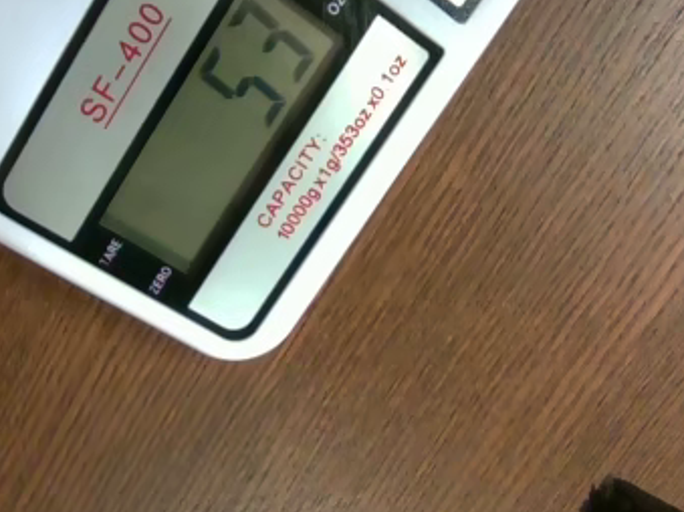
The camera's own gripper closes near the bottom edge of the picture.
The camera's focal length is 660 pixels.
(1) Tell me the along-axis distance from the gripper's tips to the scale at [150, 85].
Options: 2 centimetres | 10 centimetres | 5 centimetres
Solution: 5 centimetres
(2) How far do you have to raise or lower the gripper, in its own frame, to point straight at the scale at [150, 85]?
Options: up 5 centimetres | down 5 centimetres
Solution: up 5 centimetres
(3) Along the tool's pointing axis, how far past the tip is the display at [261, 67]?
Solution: 5 centimetres
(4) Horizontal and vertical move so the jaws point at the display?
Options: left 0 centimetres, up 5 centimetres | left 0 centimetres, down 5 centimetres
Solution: left 0 centimetres, up 5 centimetres
